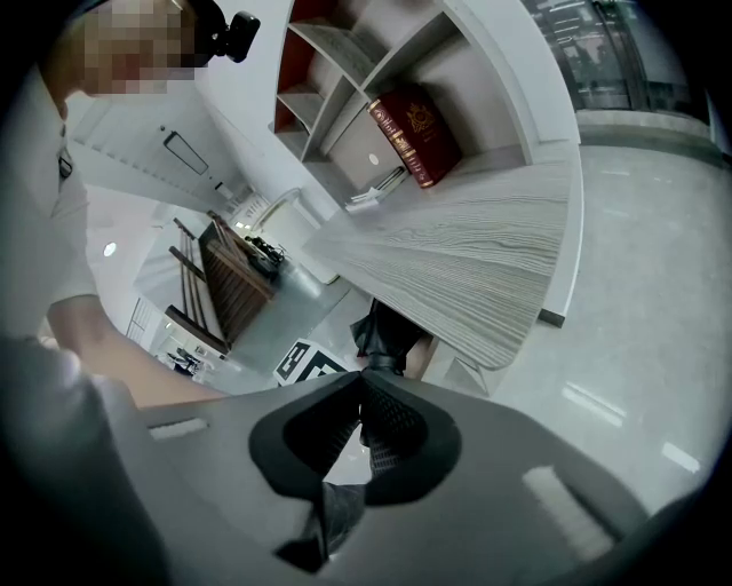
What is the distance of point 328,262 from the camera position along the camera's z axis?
42.9cm

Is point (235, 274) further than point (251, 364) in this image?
Yes

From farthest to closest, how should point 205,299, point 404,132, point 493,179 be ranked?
point 205,299, point 404,132, point 493,179

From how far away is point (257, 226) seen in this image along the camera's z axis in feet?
3.485

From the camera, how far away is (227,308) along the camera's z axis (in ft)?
9.077

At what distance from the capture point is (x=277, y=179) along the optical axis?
168.8 cm

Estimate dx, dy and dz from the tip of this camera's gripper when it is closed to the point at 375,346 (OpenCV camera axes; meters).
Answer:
(0.026, 0.041, 0.180)

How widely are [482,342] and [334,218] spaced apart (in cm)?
89.7

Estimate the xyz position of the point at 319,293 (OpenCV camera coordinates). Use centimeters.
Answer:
(-39.0, 2.0, 146.2)

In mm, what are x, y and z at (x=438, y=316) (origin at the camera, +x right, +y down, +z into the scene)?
(64, 22, 142)

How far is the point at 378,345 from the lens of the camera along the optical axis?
28.6cm

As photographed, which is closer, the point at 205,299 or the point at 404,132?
the point at 404,132

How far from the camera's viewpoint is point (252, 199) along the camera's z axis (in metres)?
3.853

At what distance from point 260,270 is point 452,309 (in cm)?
376.4

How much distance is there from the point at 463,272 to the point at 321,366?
0.182 m

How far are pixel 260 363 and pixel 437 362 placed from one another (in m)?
1.783

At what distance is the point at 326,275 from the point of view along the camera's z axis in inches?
54.29

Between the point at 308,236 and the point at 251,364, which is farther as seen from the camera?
the point at 251,364

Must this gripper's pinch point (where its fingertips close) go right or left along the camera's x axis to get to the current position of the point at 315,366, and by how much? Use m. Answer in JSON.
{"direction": "left", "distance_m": 0.050}

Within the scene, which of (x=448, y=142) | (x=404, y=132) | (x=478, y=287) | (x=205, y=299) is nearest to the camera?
(x=478, y=287)

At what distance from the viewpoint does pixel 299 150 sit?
0.702 m

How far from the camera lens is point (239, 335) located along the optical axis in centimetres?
251.5

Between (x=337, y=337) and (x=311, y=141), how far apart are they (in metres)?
1.091

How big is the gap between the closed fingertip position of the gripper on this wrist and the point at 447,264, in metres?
0.140

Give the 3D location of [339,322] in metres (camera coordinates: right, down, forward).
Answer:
(-0.174, 0.209, 1.146)

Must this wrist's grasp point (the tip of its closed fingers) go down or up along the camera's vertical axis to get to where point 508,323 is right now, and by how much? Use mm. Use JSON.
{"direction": "up", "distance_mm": 31}

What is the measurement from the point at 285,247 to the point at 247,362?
57.54 inches
